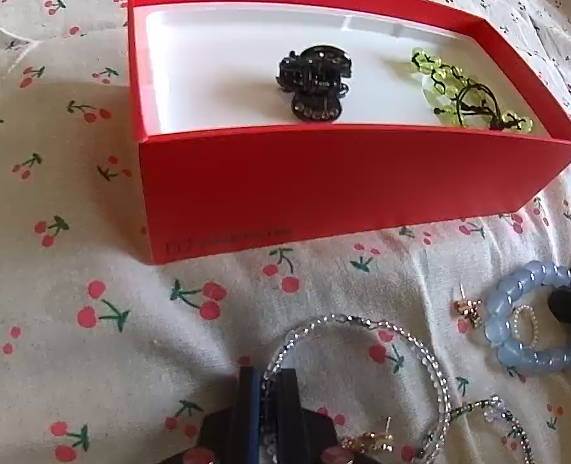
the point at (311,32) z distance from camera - 14.6 cm
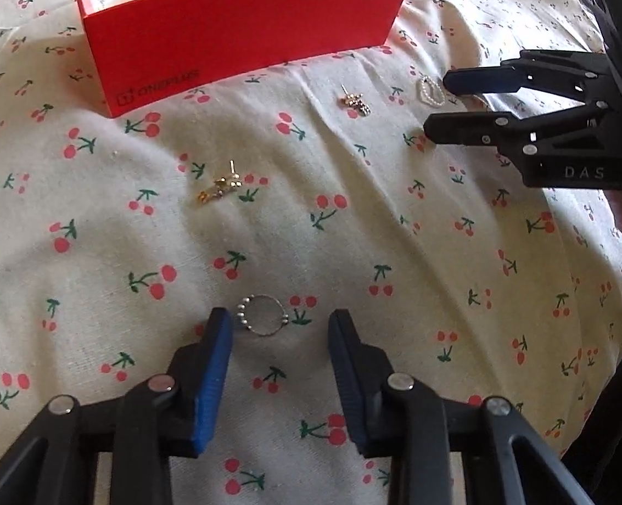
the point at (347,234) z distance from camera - 13.6 cm
